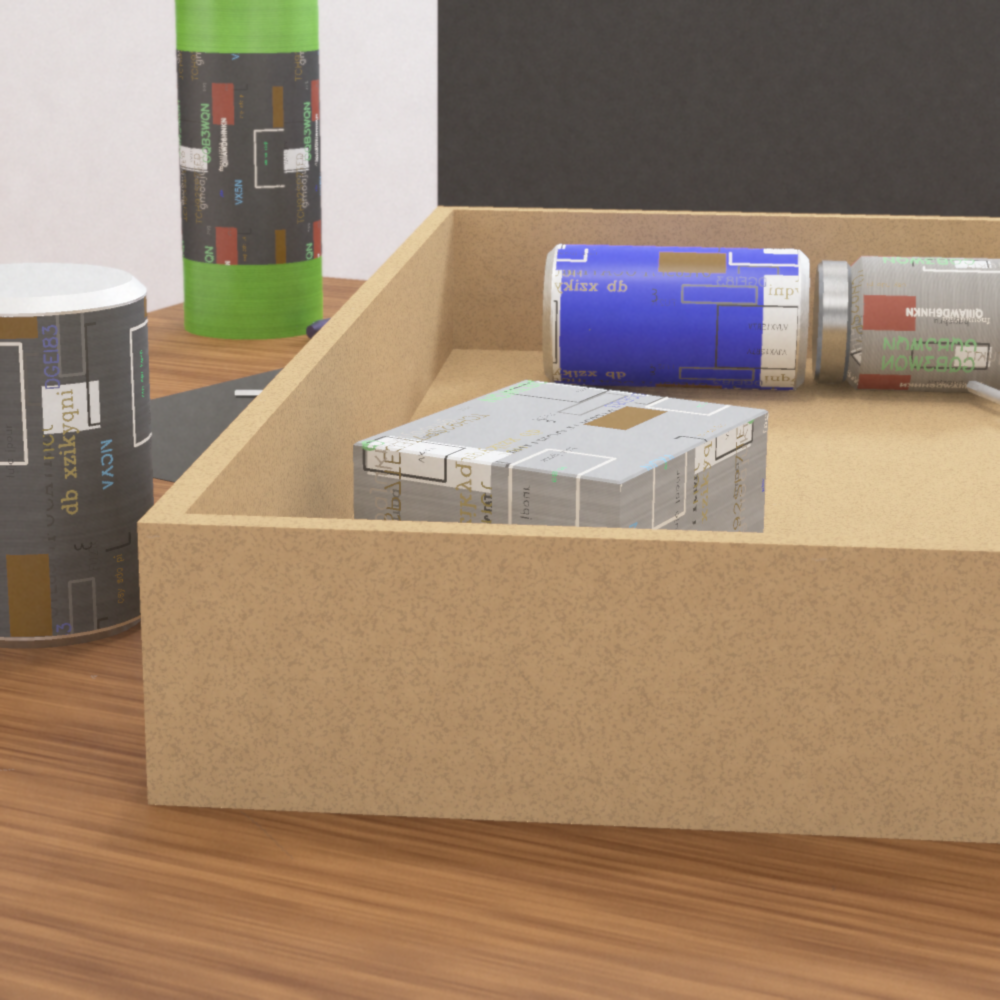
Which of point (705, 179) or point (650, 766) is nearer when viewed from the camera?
point (650, 766)

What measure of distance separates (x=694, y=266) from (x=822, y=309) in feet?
0.204

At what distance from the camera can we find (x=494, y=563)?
1.747 feet

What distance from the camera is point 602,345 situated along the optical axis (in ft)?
3.302

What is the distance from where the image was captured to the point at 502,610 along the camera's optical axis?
21.08 inches

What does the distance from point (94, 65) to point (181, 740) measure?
359.2 cm

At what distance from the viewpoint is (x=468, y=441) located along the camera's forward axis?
0.703 meters

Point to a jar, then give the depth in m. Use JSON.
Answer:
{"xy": [907, 323], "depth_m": 0.997}

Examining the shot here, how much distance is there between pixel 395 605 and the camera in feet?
1.765

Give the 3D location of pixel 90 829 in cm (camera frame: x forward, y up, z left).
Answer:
(54.4, -8.2, 10.2)

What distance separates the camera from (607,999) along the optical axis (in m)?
0.461

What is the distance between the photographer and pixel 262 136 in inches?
44.71

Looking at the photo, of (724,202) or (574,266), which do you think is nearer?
(574,266)

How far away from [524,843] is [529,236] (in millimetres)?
608

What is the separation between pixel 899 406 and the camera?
1001mm

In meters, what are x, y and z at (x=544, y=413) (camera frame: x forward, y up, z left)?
(0.743, 0.029, -0.015)

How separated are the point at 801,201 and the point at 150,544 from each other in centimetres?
100.4

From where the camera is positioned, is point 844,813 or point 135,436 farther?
point 135,436
